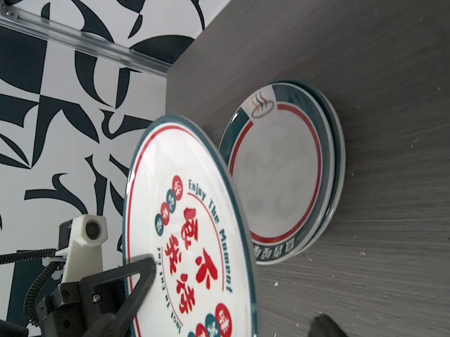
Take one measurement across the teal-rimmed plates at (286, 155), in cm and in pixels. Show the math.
True size ≈ 18.9 cm
Edge pixels: (262, 86), (315, 240)
Size in the image = √((315 − 262)² + (240 − 86)²) = 163 px
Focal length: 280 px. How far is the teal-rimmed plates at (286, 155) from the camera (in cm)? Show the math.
Distance = focal length × true size / size in the image = 280 × 18.9 / 163 = 32.5 cm
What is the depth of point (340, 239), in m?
0.282
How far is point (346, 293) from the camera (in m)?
0.267
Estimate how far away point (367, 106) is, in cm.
27.3
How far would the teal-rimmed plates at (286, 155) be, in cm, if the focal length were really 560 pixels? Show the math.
Distance = focal length × true size / size in the image = 560 × 18.9 / 163 = 64.9 cm
